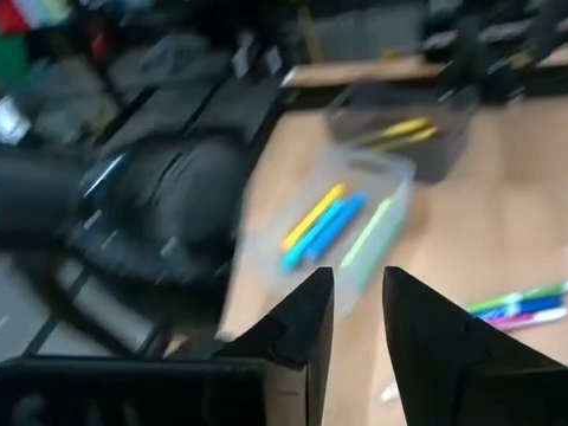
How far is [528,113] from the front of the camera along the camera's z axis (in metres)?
0.566

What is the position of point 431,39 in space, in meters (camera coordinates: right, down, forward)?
(0.189, -0.222, 0.475)

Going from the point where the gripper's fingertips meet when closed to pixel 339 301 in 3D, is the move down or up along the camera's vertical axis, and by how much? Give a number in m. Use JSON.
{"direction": "down", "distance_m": 0.077}

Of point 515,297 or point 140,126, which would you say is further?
point 140,126

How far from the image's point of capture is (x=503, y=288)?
0.393 m

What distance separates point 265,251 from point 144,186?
1.102 ft

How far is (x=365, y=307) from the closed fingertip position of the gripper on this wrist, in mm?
338

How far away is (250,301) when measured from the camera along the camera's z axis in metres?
0.478

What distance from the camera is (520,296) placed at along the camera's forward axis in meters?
0.377

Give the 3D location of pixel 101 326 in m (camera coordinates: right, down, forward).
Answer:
(-0.142, 0.089, 0.311)

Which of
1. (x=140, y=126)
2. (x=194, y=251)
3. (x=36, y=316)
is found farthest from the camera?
(x=140, y=126)

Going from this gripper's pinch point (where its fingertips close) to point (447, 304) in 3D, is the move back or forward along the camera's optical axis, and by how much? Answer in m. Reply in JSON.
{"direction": "back", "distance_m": 0.033}

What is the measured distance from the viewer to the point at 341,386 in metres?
0.378

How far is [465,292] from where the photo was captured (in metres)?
0.403

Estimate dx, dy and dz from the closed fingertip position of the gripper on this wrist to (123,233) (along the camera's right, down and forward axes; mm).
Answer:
(-99, -10, 90)

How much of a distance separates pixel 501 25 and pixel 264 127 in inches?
16.54

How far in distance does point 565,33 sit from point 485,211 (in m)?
0.218

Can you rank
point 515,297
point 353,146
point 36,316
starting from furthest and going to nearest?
point 36,316 > point 353,146 > point 515,297

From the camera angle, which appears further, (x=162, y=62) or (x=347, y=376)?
(x=162, y=62)

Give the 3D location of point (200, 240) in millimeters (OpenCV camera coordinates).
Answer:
(-40, 13, 188)

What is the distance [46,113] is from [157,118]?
656 mm

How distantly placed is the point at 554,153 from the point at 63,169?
570mm

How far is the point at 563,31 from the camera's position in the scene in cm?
40.0

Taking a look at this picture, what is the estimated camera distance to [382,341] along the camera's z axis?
15.48 inches

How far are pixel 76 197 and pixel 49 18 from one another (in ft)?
8.369

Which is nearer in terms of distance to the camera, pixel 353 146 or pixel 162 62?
pixel 353 146

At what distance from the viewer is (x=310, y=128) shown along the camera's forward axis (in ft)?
2.287
